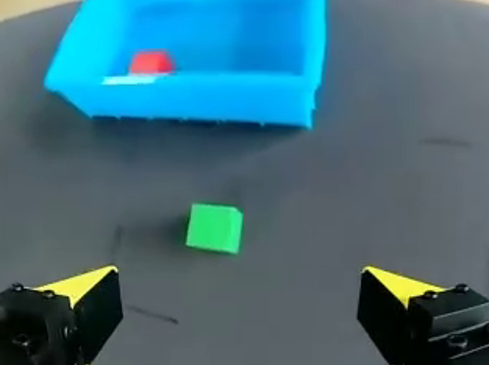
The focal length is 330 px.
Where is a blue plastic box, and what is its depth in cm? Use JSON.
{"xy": [232, 7], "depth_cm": 32.2}
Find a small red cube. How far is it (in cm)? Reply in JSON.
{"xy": [149, 61], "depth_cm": 27.4}
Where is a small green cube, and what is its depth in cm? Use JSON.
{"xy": [214, 225], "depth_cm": 21.7}
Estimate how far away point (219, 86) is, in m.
0.21
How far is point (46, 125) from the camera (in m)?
0.32
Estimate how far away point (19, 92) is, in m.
0.34
